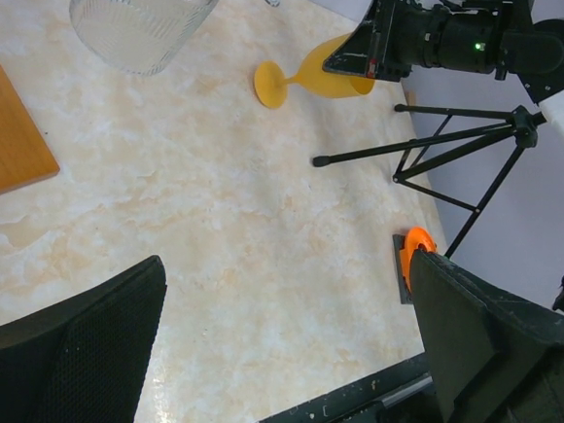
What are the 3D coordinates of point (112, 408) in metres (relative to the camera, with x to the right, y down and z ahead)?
(-0.042, 0.049, 0.104)

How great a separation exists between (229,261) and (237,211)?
0.234ft

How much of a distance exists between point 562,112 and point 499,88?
564 millimetres

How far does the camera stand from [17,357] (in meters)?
0.07

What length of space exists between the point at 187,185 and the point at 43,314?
450 millimetres

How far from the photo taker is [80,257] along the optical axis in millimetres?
431

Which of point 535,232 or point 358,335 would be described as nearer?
point 358,335

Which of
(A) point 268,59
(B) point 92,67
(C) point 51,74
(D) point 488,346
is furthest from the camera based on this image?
(A) point 268,59

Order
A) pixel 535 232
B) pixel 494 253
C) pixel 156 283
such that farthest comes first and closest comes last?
pixel 494 253 > pixel 535 232 > pixel 156 283

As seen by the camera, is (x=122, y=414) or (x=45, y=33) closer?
(x=122, y=414)

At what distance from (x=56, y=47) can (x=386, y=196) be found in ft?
1.90

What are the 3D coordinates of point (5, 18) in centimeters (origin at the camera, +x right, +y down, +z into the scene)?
(-29.7, -20.7, 45.3)

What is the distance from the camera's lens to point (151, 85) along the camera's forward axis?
0.55 metres

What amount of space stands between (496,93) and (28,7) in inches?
33.29

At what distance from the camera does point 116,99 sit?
0.51m

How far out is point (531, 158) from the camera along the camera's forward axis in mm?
820

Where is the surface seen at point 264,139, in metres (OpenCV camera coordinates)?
(-0.027, -0.110, 0.643)

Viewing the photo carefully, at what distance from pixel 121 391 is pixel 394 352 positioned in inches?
25.49

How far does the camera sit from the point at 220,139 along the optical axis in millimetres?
589

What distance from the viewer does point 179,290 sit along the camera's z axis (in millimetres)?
487

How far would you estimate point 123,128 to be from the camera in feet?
1.65

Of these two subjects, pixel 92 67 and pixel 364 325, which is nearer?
pixel 92 67

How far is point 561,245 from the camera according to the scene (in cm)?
78.2
